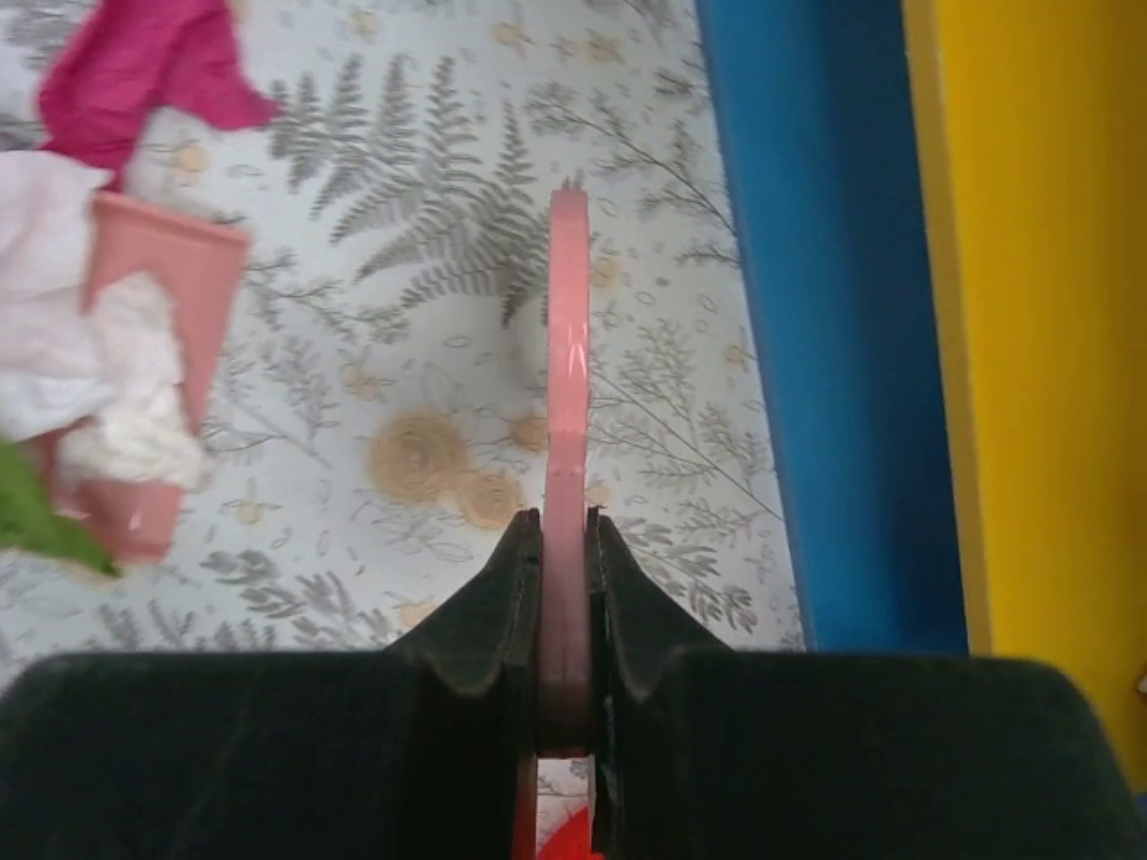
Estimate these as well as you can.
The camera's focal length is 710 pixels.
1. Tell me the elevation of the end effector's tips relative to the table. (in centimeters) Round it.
18 centimeters.
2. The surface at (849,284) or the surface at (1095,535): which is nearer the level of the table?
The surface at (849,284).
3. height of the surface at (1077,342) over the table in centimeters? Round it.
13 centimeters.
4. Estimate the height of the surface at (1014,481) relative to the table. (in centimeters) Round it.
13 centimeters.
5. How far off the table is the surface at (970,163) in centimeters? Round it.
14 centimeters.
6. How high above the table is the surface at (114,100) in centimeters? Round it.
2 centimeters.
